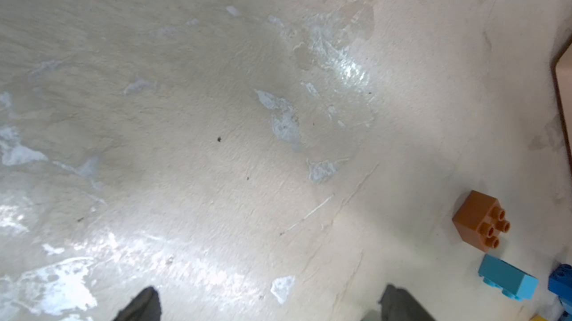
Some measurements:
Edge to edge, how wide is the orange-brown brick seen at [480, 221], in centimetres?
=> Looks like 3 cm.
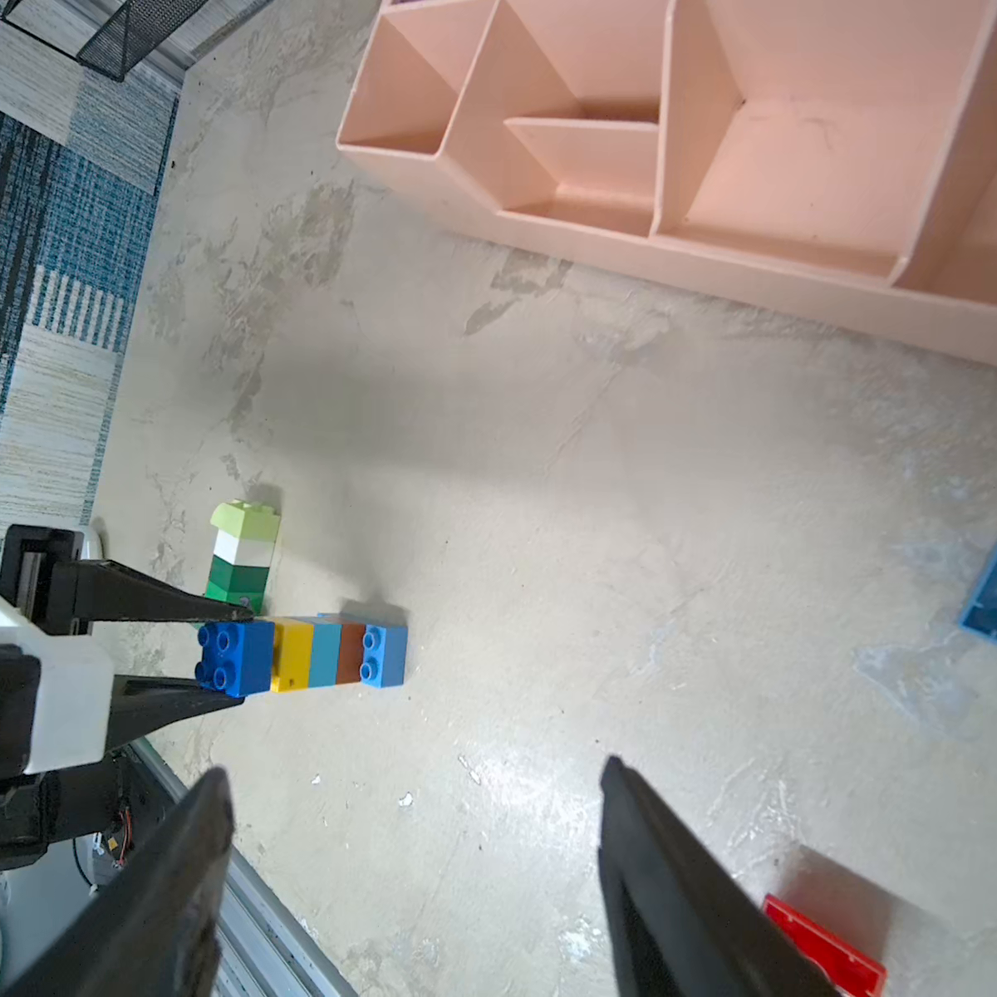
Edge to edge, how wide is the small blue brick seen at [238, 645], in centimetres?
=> Looks like 3 cm.
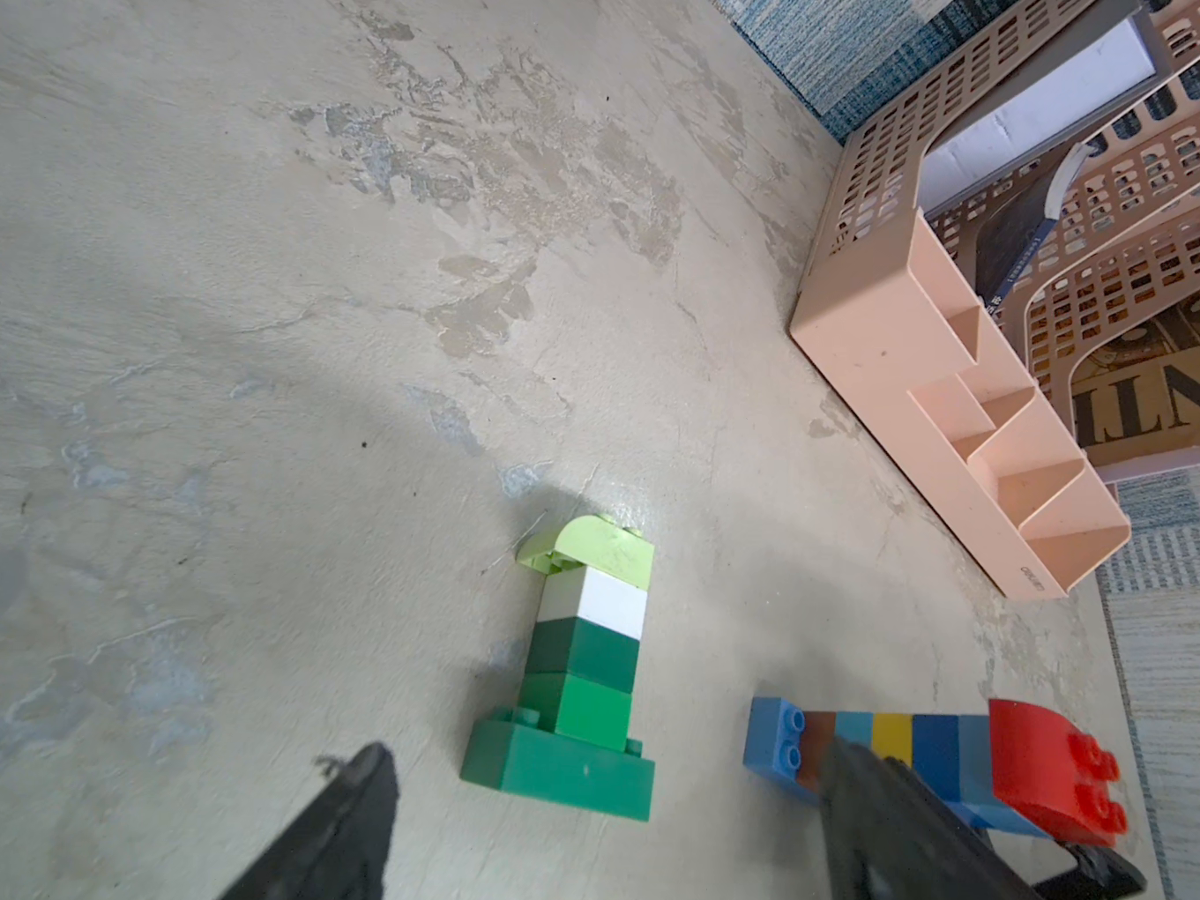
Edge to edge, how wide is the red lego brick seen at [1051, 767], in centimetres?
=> Looks like 4 cm.
